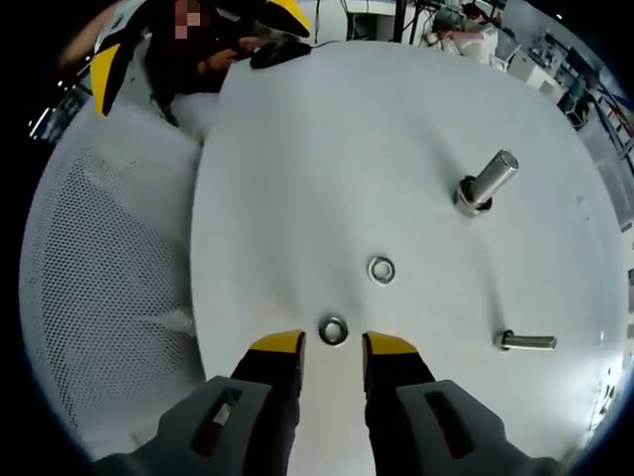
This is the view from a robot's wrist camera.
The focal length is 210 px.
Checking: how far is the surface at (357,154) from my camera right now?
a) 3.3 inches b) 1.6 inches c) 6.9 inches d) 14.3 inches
c
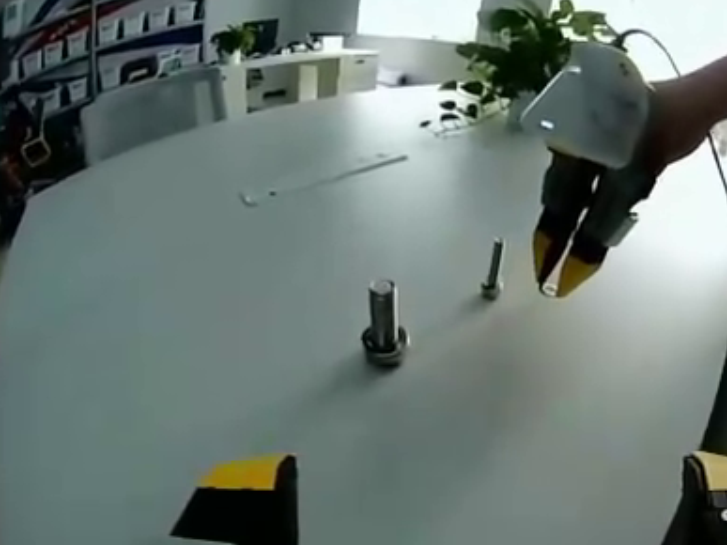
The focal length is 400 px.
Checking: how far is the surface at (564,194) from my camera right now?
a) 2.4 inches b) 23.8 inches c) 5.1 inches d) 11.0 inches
d
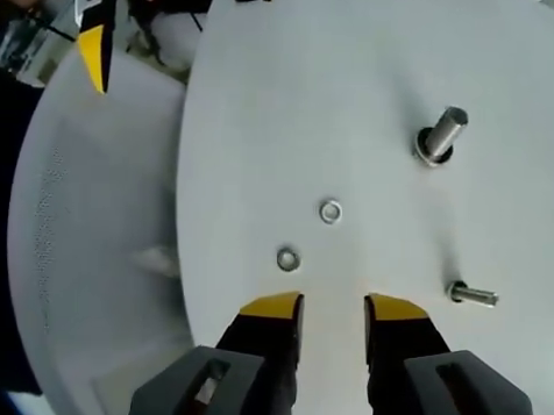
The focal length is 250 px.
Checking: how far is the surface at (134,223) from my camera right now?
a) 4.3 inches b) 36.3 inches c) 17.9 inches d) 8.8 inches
d
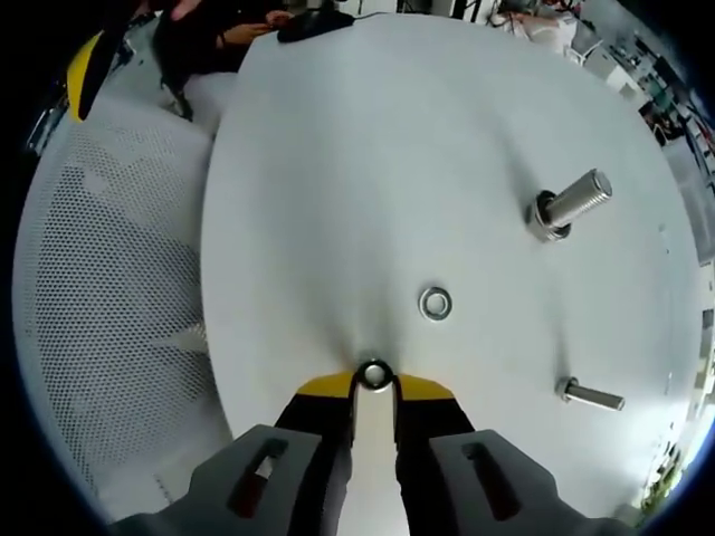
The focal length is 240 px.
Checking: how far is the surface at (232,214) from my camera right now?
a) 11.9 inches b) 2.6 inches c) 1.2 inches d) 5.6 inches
d
